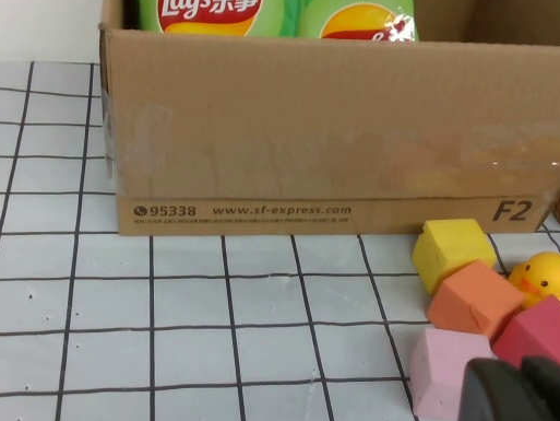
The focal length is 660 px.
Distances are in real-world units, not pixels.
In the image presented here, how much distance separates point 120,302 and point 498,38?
356 mm

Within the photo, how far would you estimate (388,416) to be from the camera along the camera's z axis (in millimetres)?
377

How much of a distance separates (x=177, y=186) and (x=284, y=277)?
3.75 inches

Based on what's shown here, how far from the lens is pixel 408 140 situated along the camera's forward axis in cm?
42.2

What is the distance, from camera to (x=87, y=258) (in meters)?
0.437

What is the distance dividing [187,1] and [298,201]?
0.481 ft

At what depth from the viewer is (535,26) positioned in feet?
1.610

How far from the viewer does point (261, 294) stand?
0.433 m

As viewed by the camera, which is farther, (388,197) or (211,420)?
(388,197)

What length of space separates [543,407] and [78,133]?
495mm

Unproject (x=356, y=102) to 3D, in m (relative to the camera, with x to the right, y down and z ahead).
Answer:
(0.045, -0.063, 0.392)

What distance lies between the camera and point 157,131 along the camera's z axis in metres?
0.390

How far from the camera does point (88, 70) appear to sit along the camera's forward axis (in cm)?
60.8

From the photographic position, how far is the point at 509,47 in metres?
0.382

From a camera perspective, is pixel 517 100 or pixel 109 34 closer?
pixel 109 34

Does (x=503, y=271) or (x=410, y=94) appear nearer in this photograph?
(x=410, y=94)

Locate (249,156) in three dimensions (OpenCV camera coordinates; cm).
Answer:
(-1.9, -3.4, 41.4)

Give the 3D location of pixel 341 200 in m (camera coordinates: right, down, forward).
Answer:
(0.042, -0.007, 0.456)

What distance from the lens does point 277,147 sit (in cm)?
41.0

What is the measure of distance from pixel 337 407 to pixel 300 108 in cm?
17.4

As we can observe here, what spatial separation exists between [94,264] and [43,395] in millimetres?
101
